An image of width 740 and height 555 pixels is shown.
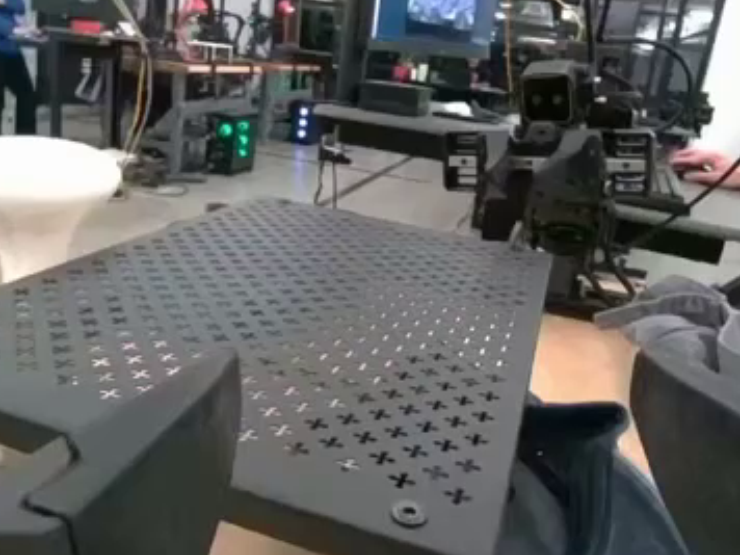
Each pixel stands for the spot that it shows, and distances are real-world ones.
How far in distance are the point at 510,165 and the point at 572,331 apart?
206mm

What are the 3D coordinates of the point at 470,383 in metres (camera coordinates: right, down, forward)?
(0.036, 0.038, 0.245)

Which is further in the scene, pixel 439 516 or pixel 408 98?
pixel 408 98

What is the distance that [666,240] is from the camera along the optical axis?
1.06m

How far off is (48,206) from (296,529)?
253 millimetres

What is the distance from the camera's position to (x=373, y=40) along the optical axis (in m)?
1.18

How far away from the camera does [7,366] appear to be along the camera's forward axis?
0.22 m

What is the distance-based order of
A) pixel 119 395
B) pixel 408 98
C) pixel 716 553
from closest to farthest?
1. pixel 716 553
2. pixel 119 395
3. pixel 408 98

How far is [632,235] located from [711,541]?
1.06m

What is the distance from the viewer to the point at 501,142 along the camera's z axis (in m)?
0.58

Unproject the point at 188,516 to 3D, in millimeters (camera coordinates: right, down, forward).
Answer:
(-23, 30, 85)

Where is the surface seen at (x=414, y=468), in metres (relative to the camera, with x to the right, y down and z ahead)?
(0.013, 0.053, 0.190)

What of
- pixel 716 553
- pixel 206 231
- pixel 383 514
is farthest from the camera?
pixel 206 231

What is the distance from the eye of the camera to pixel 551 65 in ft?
1.88

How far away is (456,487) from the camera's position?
0.18 metres

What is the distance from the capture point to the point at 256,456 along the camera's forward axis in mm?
186

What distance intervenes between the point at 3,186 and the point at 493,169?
0.38m

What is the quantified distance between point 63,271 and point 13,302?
0.119ft

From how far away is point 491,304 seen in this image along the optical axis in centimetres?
33.1

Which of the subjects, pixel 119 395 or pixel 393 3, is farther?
pixel 393 3

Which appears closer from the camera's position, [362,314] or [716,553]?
[716,553]

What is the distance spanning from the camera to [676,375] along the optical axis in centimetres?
9.5

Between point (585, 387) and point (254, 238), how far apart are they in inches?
13.39
